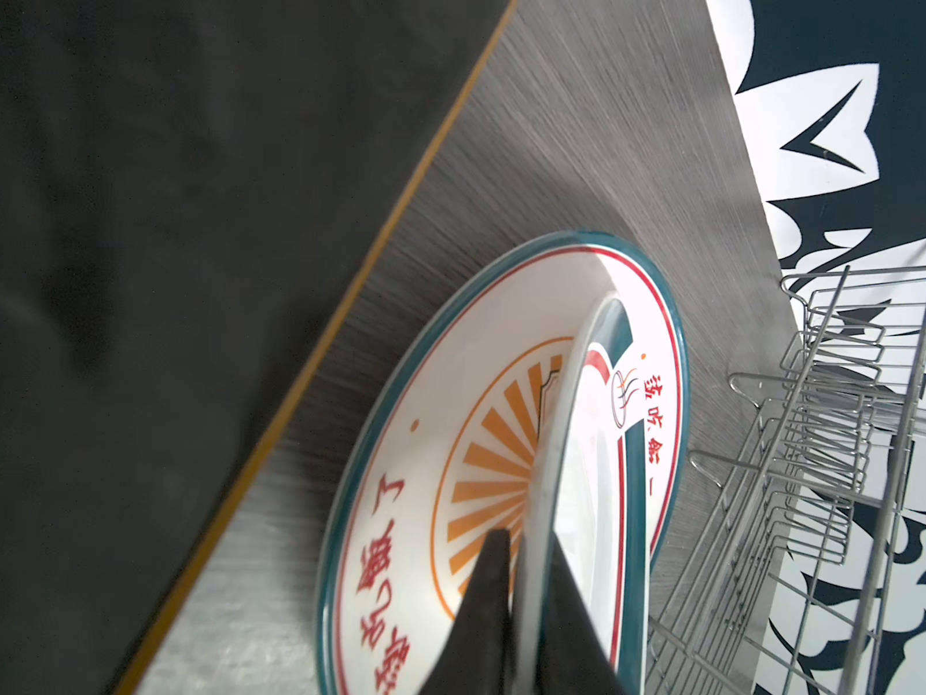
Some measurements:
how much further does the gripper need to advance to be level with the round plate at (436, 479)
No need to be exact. About 0.03 m.
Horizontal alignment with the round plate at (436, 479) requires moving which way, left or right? Left.
